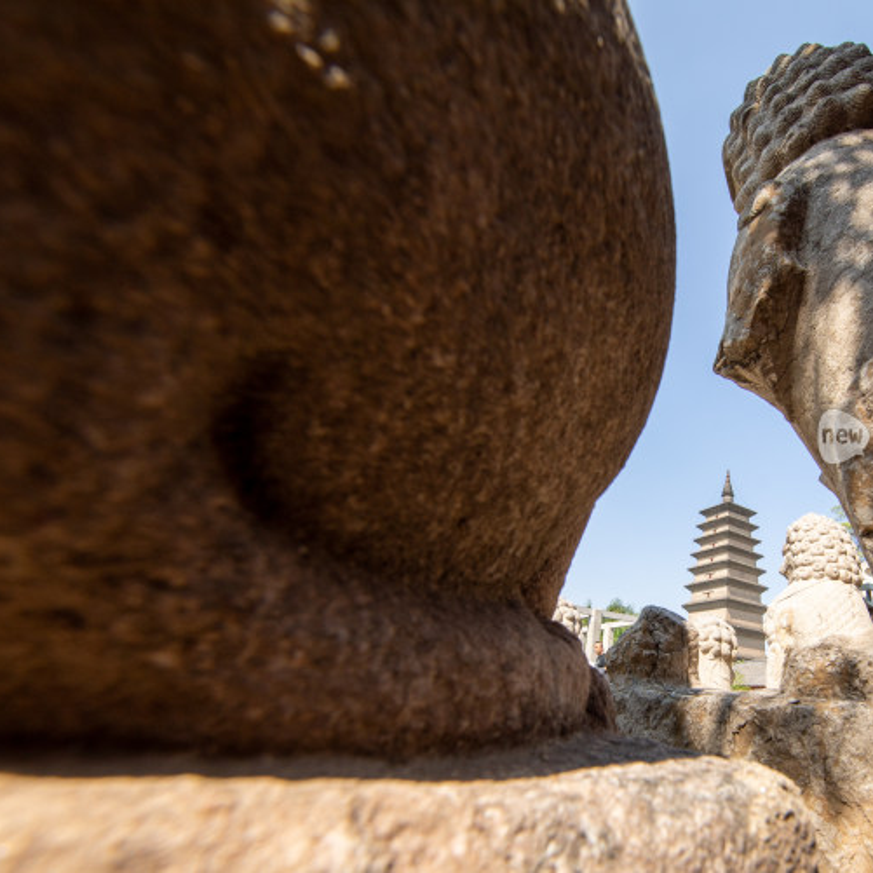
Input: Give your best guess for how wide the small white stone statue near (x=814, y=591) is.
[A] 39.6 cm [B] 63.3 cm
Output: [B]
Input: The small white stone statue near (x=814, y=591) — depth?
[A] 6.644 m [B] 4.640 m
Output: [B]
